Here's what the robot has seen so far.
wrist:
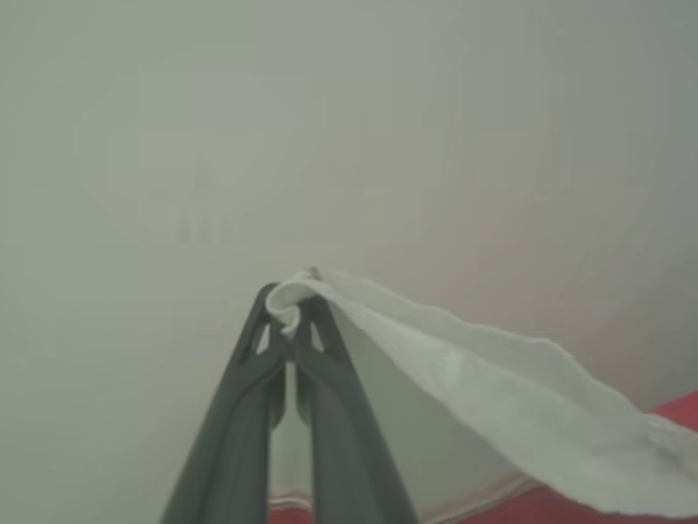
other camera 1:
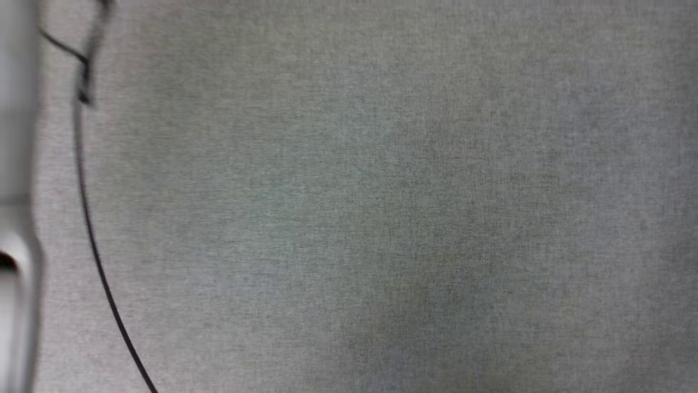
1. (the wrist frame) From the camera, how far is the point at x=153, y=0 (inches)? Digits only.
9.7
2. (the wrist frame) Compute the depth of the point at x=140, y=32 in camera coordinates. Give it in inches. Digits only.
9.7
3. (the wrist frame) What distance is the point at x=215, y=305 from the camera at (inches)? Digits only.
11.8
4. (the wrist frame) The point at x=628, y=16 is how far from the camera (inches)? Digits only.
12.8
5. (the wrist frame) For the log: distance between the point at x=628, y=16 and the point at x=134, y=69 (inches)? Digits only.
13.6
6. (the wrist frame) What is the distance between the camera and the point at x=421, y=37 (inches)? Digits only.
11.5
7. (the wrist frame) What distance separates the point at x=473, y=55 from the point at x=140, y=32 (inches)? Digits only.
8.5
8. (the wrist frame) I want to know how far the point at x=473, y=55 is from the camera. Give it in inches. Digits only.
12.0
